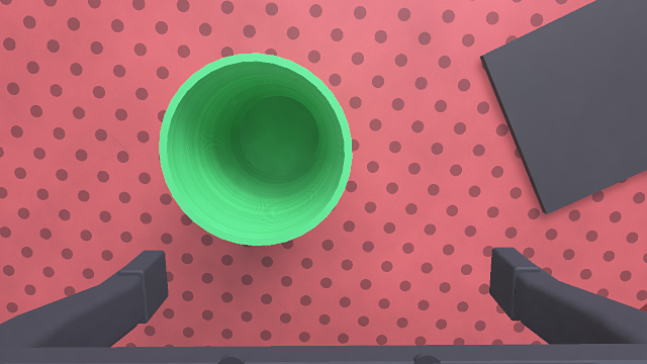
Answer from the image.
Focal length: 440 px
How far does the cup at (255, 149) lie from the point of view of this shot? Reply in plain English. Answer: The scene depth at the cup at (255, 149) is 26.2 cm.
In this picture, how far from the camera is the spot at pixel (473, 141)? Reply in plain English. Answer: The spot at pixel (473, 141) is at a depth of 26.5 cm.
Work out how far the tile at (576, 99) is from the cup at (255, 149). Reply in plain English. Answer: Straight-line distance, the tile at (576, 99) to the cup at (255, 149): 19.1 cm.
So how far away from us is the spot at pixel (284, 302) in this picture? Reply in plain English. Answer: The z-distance from the camera to the spot at pixel (284, 302) is 28.4 cm.
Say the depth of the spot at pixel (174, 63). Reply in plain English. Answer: The distance from the camera to the spot at pixel (174, 63) is 25.7 cm.
